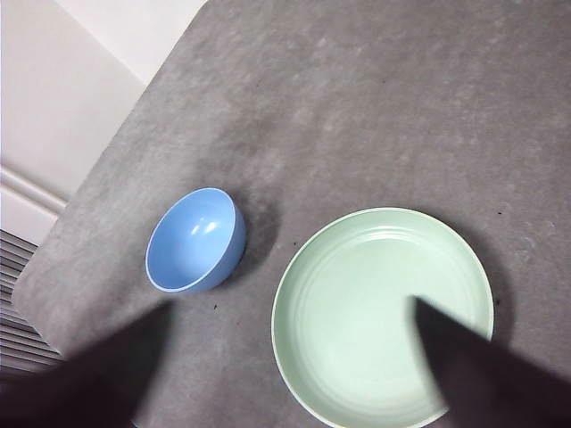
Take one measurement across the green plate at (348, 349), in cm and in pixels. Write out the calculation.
Actual span ≈ 19.2 cm
Opposite edges: (272, 317), (492, 317)
Span in pixels = 492 - 272 = 220 px
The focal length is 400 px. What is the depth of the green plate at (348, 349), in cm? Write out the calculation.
Distance from the camera = focal length · actual span / span in pixels = 400 · 19.2 / 220 = 34.9 cm
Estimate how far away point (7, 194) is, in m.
1.123
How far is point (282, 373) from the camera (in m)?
0.363
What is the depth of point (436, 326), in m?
0.099
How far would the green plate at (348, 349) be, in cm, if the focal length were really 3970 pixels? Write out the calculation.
Distance from the camera = focal length · actual span / span in pixels = 3970 · 19.2 / 220 = 346.5 cm
